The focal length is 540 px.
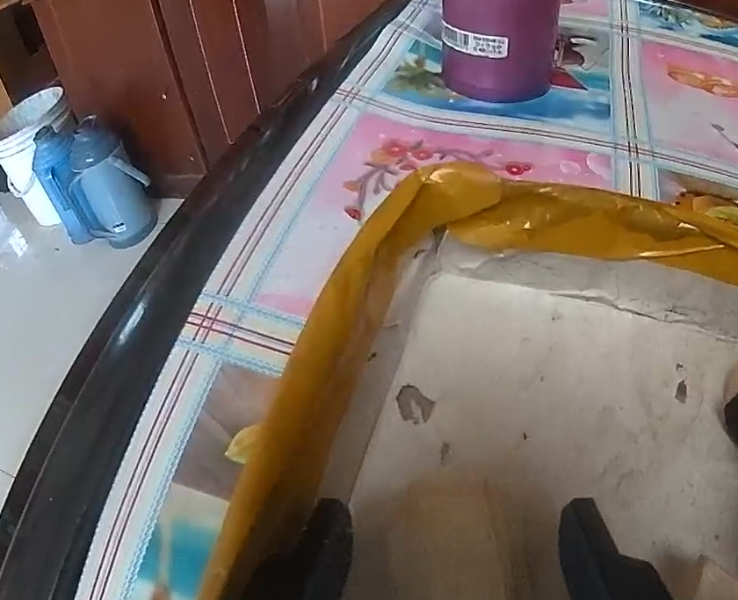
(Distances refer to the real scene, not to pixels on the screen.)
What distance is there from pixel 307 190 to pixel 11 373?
4.473ft

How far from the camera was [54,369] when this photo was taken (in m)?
1.180

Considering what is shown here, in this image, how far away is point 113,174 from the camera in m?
1.259

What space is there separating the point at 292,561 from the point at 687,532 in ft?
0.354

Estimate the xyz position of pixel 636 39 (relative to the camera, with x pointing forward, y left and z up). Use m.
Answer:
(0.306, -0.172, 0.185)

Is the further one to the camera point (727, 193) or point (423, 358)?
point (727, 193)

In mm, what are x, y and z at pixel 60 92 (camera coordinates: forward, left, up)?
(1389, 969, 661)

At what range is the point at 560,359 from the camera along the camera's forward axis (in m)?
0.157

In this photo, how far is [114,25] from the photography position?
1070mm

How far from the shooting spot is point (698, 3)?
0.817 m

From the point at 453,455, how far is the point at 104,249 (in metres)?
1.518

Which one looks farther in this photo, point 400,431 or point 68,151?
point 68,151

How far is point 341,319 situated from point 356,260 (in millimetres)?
16

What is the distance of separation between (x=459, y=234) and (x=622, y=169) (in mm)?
119

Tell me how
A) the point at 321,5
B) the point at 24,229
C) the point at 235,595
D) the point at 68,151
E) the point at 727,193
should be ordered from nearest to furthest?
the point at 235,595 → the point at 727,193 → the point at 321,5 → the point at 68,151 → the point at 24,229

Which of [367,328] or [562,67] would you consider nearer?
[367,328]

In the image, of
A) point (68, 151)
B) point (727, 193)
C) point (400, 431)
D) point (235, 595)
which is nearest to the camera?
point (235, 595)

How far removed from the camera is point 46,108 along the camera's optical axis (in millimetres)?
1369

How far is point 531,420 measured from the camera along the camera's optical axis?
147 mm

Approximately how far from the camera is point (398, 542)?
12.6 cm

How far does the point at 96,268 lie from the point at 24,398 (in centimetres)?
41.1

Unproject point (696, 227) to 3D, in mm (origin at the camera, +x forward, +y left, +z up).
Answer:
(139, -96, 25)

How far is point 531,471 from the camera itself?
13.8 cm
